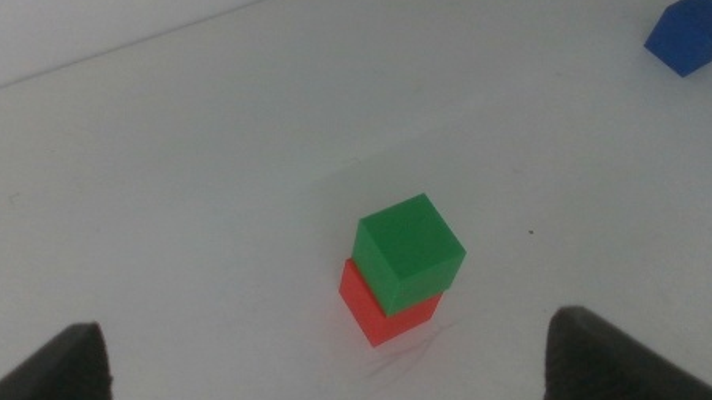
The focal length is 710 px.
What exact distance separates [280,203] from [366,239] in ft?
0.506

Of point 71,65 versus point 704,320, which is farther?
point 71,65

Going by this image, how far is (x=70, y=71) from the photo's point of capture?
25.74 inches

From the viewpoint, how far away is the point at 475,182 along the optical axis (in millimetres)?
609

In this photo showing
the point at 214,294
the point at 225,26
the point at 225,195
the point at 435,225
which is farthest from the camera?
the point at 225,26

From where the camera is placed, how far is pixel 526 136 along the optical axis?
0.642m

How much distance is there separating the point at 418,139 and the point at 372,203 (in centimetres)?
8.0

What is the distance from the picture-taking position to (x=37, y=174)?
1.924 ft

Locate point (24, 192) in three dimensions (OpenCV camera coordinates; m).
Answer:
(-0.272, -0.006, 0.575)

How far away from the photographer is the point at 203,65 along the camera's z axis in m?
0.668

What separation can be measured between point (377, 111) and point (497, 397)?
0.272m

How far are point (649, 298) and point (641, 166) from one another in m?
0.127

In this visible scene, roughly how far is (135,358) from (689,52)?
552mm

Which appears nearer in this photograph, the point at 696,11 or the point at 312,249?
the point at 312,249

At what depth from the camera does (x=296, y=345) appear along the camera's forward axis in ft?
1.695

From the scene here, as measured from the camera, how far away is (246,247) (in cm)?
56.1

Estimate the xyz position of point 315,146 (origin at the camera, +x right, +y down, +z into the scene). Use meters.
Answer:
(-0.035, -0.047, 0.622)

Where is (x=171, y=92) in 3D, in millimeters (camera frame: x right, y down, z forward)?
(-169, -99, 647)

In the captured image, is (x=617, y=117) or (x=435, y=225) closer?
(x=435, y=225)

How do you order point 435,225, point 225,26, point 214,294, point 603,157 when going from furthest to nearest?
point 225,26
point 603,157
point 214,294
point 435,225

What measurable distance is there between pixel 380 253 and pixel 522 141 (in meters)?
0.253

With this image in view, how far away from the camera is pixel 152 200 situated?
58.0 centimetres

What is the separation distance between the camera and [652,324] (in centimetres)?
54.5
